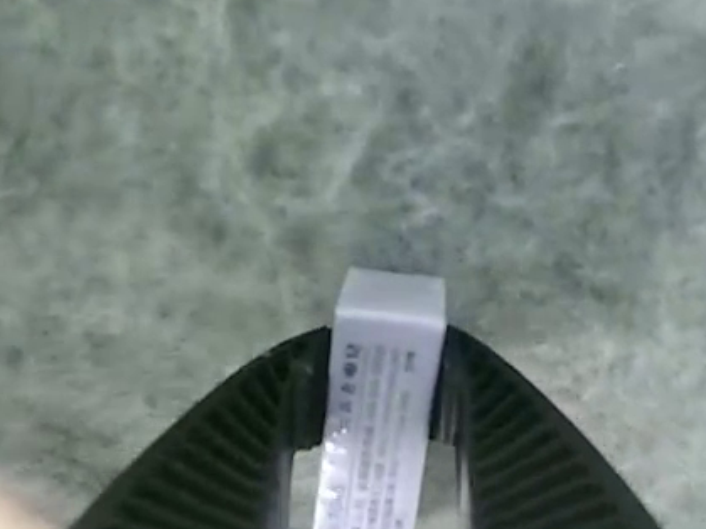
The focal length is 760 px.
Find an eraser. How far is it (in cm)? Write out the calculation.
Pixel: (378, 408)
Endpoints: (322, 450), (425, 461)
Apparent size = √((425 − 322)² + (461 − 450)²) = 104 px
Physical size ≈ 1.6 cm
Depth = focal length × physical size ÷ apparent size = 760 × 1.6 ÷ 104 = 11.7 cm
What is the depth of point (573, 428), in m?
0.102
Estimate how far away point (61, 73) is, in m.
0.114
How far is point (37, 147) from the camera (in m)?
0.118
